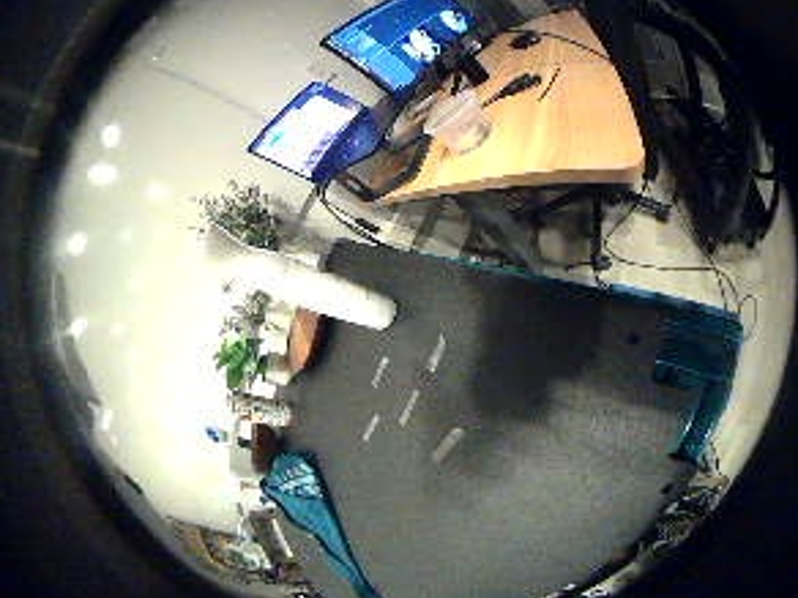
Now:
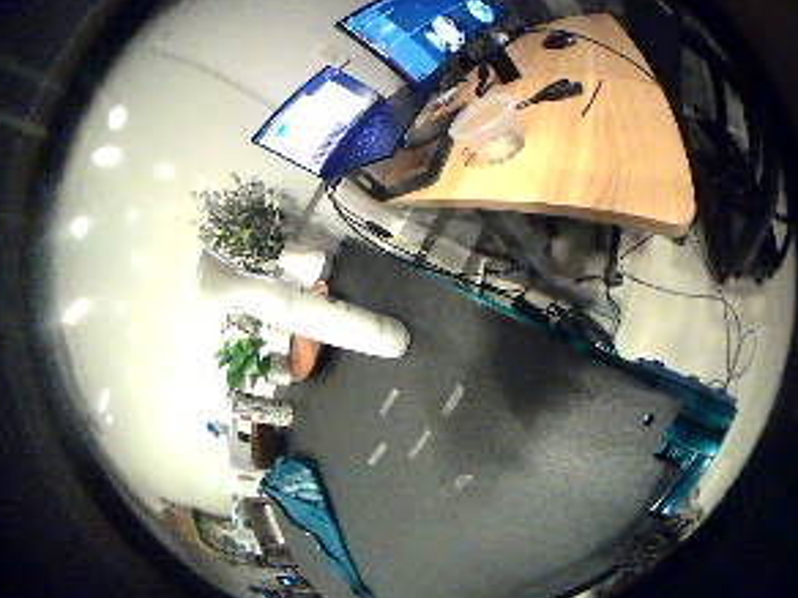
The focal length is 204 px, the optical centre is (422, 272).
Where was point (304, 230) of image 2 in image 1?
[298, 234]
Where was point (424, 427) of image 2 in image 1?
[413, 388]
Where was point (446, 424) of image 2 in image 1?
[433, 380]
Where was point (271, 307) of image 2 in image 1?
[268, 273]
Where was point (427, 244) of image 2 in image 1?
[417, 242]
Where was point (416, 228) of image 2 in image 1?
[406, 229]
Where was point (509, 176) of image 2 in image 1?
[478, 160]
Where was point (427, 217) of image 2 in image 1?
[415, 218]
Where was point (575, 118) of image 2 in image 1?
[533, 103]
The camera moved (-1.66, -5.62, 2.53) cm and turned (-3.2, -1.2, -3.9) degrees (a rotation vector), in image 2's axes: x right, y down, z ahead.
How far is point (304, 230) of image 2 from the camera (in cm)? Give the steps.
Match in image 1: (298, 234)
Lens distortion: too large to triangulate
Estimated depth ≈ 62.8 cm
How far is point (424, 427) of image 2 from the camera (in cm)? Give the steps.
Match in image 1: (413, 388)
Lens distortion: too large to triangulate
Estimated depth ≈ 19.8 cm
